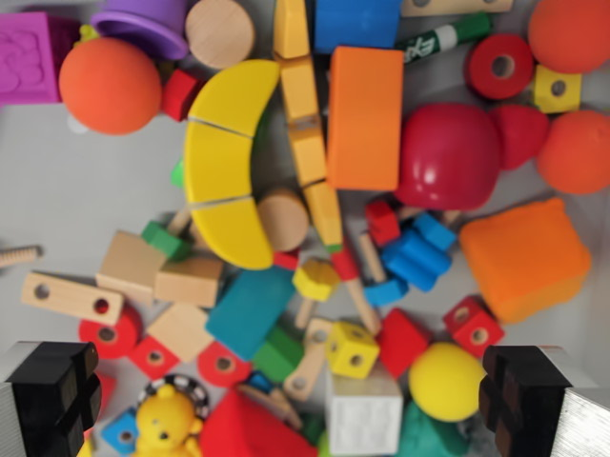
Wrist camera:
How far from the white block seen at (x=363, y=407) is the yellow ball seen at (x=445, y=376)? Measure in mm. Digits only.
70
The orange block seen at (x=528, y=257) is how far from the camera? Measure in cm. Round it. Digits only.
37
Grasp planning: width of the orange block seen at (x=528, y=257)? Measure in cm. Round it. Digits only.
8
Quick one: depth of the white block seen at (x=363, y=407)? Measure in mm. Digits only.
390
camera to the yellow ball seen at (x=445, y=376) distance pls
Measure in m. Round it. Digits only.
0.38
